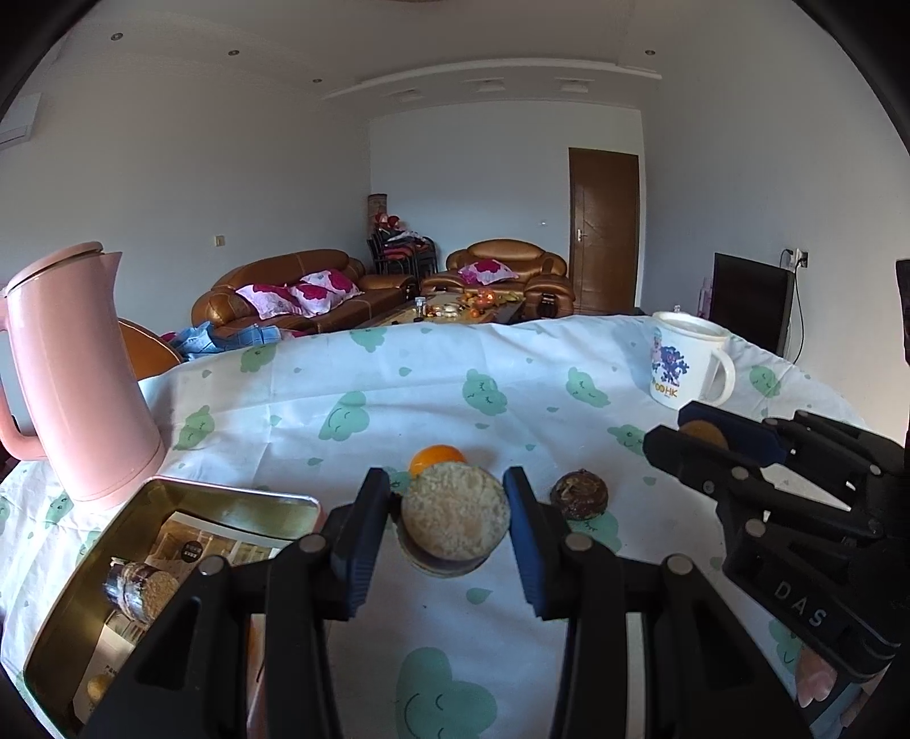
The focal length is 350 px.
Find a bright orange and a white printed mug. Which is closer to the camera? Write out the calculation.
Bright orange: at (441, 452), depth ≈ 23.7 cm
White printed mug: at (687, 352), depth ≈ 30.1 cm
Compare the depths: 23.7 < 30.1
Closer: bright orange
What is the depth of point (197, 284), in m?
2.07
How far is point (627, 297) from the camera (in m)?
3.83
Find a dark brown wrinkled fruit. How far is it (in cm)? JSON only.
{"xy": [579, 496], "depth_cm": 20.5}
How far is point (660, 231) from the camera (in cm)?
296.0
